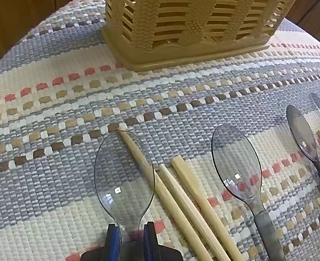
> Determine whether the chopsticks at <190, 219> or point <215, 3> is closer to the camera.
The chopsticks at <190, 219>.
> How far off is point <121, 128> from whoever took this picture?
0.15 m.
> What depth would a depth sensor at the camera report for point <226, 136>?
0.17 m.
